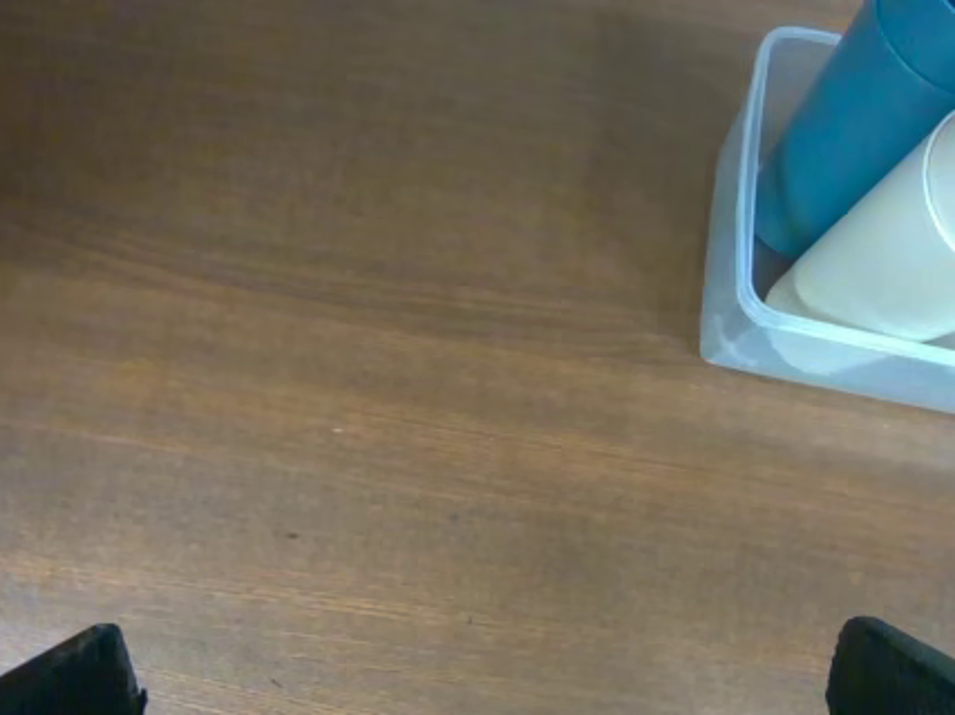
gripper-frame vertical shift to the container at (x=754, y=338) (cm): 6.7 down
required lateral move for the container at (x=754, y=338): right
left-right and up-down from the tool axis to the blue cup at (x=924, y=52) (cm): 18.1 right; 7.2 up
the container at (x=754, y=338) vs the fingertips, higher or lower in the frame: higher
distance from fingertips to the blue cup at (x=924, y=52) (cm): 32.9
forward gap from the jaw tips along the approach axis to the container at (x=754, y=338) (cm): 29.2
